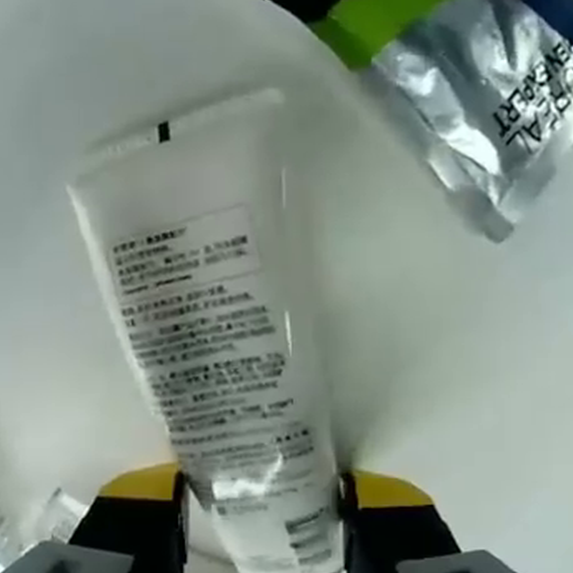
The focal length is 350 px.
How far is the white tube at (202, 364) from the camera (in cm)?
8.5
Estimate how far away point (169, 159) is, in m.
0.077
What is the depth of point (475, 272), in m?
0.094
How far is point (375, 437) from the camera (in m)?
0.113
